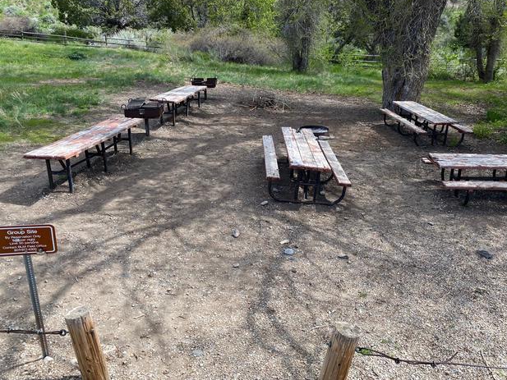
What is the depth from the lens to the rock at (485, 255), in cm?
428.9
